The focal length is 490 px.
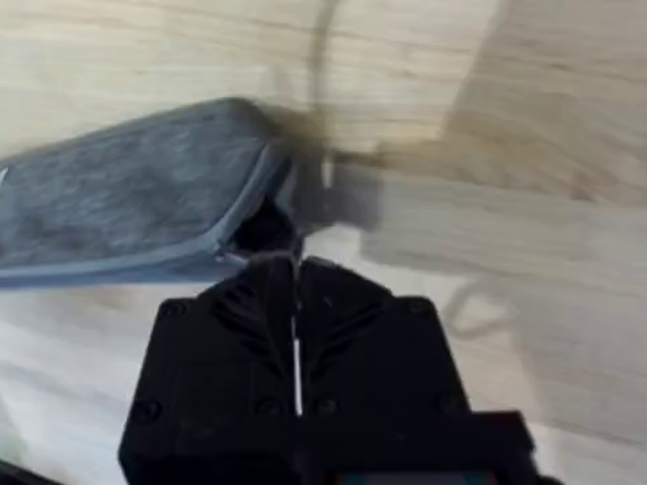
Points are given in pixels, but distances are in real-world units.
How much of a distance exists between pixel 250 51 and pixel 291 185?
0.233 ft

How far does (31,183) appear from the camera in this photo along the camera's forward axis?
0.259m

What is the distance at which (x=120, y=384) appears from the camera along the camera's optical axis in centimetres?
39.2

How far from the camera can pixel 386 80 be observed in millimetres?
235

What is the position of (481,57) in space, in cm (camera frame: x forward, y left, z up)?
(22.0, -6.9, 8.2)

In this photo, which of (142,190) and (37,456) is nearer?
(142,190)

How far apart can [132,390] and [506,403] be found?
0.278 metres

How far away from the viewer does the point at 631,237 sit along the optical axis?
23.7 cm

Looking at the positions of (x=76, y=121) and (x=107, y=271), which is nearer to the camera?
(x=107, y=271)

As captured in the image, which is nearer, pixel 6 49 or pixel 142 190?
pixel 142 190

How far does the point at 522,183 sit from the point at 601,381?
0.121 meters

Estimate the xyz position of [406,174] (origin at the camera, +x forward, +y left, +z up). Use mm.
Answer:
(252, -42, 35)

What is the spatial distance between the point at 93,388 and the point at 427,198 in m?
0.322

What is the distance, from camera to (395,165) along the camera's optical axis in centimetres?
25.2

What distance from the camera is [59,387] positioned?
0.418 metres

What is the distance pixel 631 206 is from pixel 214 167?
190 mm

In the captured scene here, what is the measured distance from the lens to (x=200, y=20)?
0.246 meters

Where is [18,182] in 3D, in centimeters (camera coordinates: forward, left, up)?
(26.4, 17.0, 3.3)

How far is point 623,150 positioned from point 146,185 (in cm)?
21.6

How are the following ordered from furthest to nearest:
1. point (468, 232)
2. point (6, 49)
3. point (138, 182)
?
point (6, 49) > point (468, 232) > point (138, 182)

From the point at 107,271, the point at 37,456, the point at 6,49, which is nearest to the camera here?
the point at 107,271

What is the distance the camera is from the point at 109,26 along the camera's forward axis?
261 mm

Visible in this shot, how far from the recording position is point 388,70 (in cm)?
23.3
